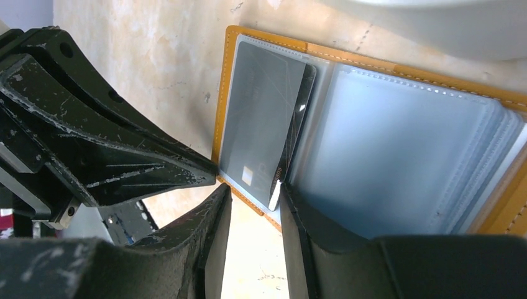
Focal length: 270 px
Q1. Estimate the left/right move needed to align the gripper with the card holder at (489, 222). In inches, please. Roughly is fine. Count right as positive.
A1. 3

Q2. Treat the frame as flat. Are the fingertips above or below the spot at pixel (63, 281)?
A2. above

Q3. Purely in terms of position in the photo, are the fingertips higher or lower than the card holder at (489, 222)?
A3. higher

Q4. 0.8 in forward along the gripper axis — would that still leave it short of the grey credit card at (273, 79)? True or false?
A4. true

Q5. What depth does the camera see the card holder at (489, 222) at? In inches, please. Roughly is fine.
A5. 3

